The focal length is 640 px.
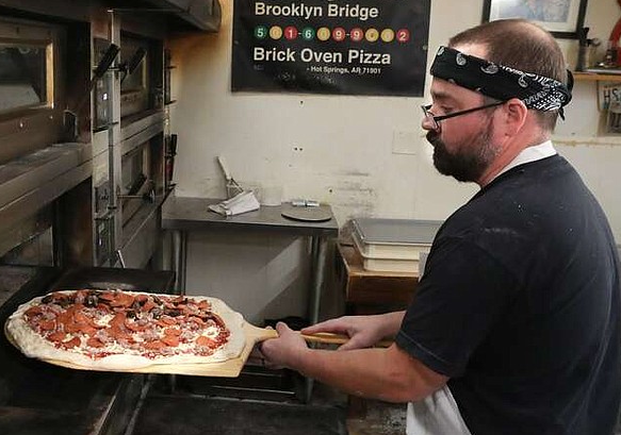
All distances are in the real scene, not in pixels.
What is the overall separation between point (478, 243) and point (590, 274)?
0.80 feet

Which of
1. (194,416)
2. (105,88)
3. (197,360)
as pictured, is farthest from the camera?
(194,416)

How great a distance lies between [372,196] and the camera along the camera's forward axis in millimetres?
3602

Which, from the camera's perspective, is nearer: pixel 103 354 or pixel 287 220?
pixel 103 354

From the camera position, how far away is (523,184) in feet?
4.38

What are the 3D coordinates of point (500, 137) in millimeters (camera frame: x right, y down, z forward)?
(413, -175, 1426)

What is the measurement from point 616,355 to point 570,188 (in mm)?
388

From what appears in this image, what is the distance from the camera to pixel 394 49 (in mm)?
3401

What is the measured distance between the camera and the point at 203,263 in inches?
145

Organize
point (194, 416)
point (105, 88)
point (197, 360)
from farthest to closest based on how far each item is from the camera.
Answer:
1. point (194, 416)
2. point (105, 88)
3. point (197, 360)

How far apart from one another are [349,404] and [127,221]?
1.49 meters

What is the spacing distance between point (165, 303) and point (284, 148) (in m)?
1.74

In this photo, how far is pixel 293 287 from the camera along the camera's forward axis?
3.71 meters

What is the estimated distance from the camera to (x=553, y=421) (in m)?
1.33

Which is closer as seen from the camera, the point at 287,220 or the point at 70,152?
the point at 70,152

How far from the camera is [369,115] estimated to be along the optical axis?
3.49m

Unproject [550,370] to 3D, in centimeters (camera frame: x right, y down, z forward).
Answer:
(48, 31, 132)

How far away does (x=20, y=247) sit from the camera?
5.83 feet

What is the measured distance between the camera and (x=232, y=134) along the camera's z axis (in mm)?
3498

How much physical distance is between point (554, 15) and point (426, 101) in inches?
30.6

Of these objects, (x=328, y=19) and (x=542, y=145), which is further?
(x=328, y=19)

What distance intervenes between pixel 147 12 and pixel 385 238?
1495mm

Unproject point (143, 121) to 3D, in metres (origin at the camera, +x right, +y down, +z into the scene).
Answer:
(-0.72, -0.41, 2.72)
